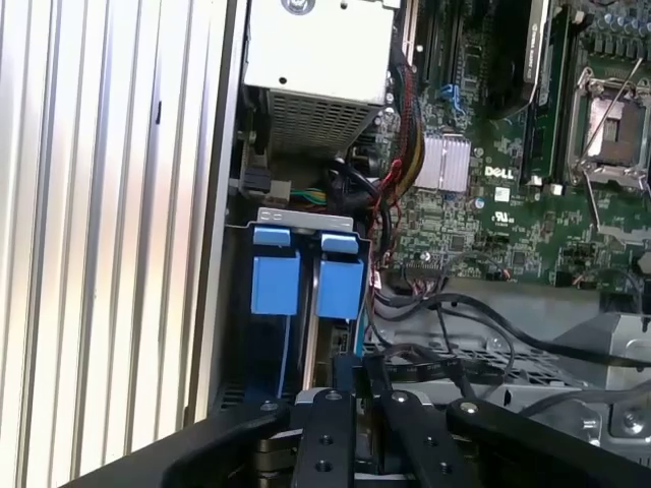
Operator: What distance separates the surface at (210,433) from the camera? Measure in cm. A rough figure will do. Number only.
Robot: 9
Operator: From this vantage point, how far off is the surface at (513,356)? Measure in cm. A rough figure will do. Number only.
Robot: 33
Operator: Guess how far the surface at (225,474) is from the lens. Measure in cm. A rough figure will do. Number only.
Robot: 9
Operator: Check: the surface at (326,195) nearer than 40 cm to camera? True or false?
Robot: true
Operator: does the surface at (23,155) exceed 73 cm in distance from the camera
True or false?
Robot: false
